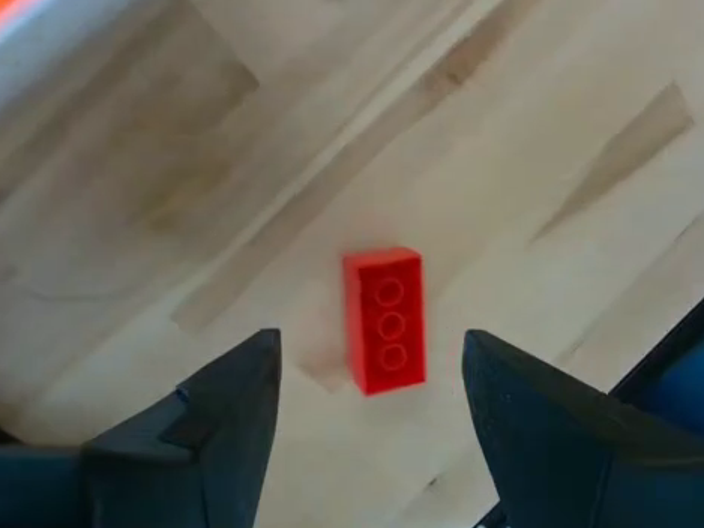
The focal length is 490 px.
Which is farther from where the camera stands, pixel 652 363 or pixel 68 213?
pixel 652 363

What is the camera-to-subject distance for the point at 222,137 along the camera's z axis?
20.7 centimetres

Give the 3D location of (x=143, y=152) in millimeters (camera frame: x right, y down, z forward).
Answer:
(-87, -46, 199)

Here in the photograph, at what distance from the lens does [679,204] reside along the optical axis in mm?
292

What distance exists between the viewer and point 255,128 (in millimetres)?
210

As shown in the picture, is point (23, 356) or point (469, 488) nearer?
point (23, 356)

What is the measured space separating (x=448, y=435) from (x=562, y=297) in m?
0.10

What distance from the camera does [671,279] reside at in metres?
0.31

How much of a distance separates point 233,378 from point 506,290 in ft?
0.72

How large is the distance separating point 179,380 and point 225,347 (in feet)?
0.09

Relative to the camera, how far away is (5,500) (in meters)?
0.03

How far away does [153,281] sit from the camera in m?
0.21

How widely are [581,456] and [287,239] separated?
176 millimetres

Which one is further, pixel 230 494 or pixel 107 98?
pixel 107 98

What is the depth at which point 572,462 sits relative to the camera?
68mm

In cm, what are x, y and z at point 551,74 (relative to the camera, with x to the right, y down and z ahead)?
(9.8, -9.4, 24.3)

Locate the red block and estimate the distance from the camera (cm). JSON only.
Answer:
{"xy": [383, 320], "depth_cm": 22.8}

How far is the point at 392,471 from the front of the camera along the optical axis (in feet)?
0.93
